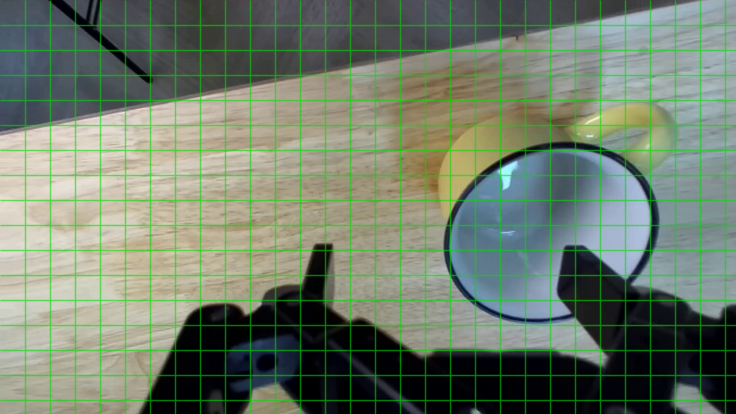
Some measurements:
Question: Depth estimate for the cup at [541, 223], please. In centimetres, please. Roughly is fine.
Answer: around 27 centimetres

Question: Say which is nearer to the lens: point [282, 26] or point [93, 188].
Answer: point [93, 188]

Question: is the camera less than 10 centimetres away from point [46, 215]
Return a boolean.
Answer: false

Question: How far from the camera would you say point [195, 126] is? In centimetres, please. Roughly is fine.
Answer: around 27 centimetres

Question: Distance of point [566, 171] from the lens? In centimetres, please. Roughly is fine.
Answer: around 26 centimetres

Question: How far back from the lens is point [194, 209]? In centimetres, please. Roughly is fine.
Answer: around 29 centimetres

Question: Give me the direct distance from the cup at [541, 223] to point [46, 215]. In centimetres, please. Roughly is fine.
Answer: around 34 centimetres

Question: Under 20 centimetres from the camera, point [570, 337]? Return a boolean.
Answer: false

